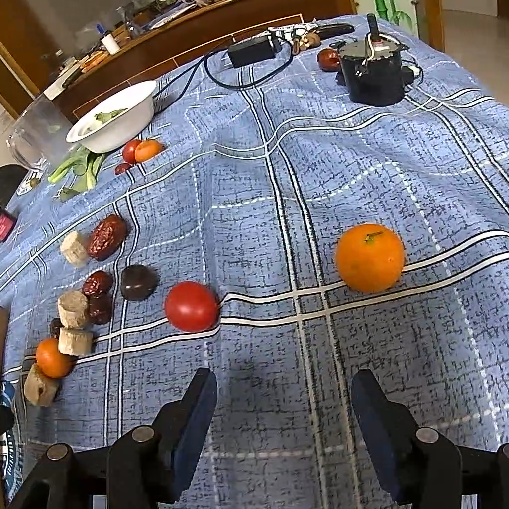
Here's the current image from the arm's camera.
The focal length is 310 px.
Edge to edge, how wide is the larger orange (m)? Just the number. 0.036
